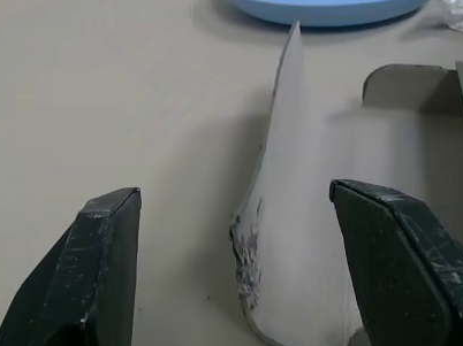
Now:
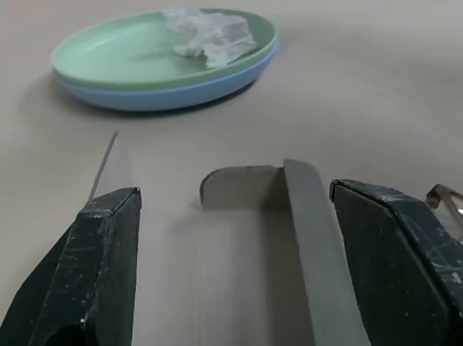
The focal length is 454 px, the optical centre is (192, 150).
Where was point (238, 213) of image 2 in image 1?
[399, 112]
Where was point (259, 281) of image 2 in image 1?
[417, 165]
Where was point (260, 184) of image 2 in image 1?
[426, 86]
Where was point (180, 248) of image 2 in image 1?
[341, 134]
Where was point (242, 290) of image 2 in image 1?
[400, 169]
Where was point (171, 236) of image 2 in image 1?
[332, 124]
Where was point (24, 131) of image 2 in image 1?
[193, 36]
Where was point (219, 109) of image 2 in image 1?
[381, 30]
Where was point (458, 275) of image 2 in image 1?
on the gripper
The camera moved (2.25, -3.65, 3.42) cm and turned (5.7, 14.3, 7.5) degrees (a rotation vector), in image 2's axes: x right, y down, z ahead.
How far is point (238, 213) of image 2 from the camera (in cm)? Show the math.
Match in image 1: (399, 112)
Lens distortion: small
With the camera's turn undone = (399, 112) rotated by (-5.7, -14.3, -7.5) degrees = (270, 141)
Parallax in y = 141 - 213 = -72 px
Pixels from centre = 141 - 150 = -9 px
Depth = (focal length × move down - pixels from centre × move ahead) / parallax = (454 × (-3.65) - (-9) × 3.42) / (-72) = (-1657.1 - (-30.78)) / (-72) = -1626.32 / (-72) = 22.6 cm
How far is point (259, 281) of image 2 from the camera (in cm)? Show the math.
Match in image 1: (417, 165)
Lens distortion: small
With the camera's turn undone = (417, 165) rotated by (-5.7, -14.3, -7.5) degrees = (293, 187)
Parallax in y = 187 - 281 = -94 px
Pixels from centre = 187 - 150 = 37 px
Depth = (focal length × move down - pixels from centre × move ahead) / parallax = (454 × (-3.65) - 37 × 3.42) / (-94) = (-1657.1 - 126.54) / (-94) = -1783.64 / (-94) = 19.0 cm
